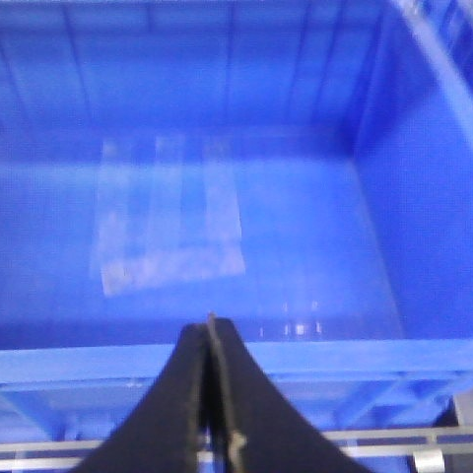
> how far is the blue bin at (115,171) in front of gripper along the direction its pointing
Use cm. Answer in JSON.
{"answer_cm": 34.9}
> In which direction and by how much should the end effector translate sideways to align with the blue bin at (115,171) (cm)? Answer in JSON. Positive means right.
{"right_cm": -8.1}
